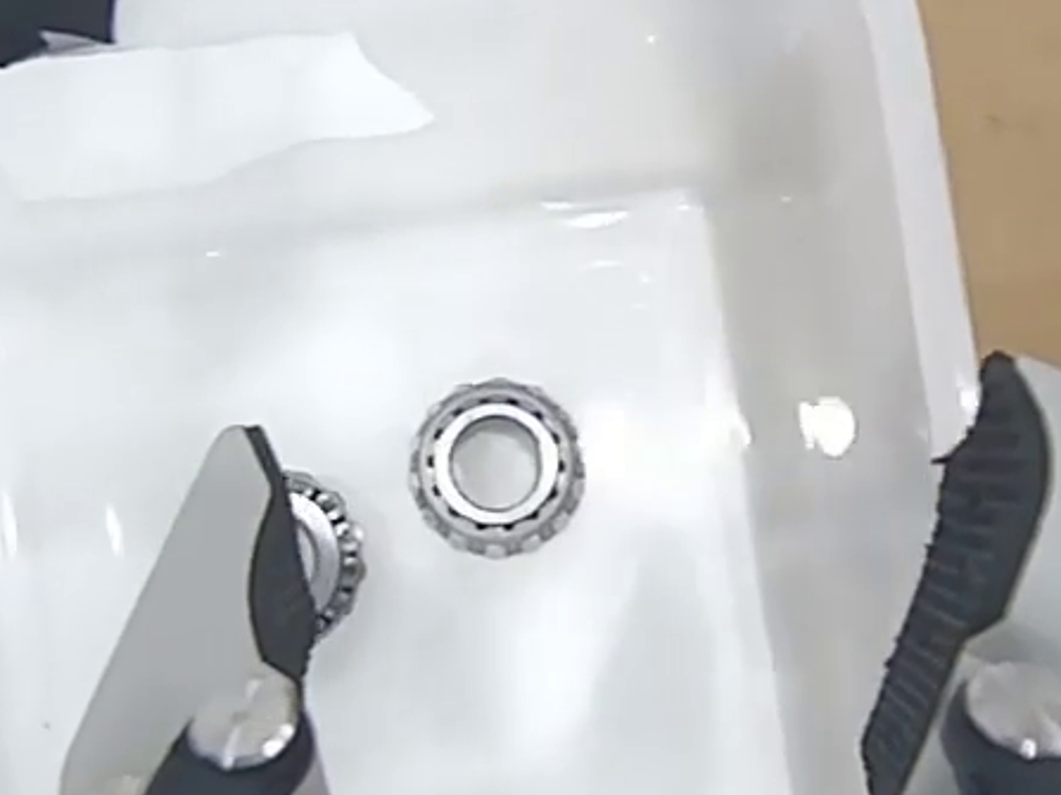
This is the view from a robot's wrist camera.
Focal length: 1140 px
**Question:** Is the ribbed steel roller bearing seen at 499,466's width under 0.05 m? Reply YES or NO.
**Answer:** YES

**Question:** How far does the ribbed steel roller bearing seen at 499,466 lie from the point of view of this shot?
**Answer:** Roughly 24.8 cm from the viewpoint.

